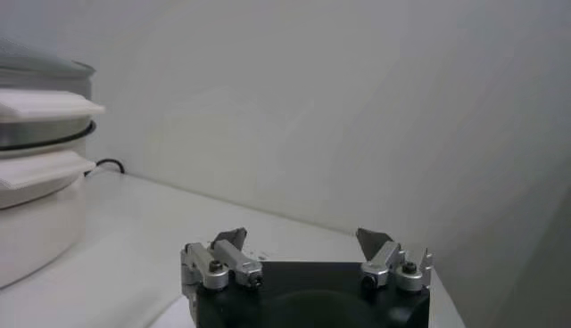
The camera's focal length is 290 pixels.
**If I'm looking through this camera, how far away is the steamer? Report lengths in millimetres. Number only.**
250

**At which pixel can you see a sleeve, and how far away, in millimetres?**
No sleeve visible.

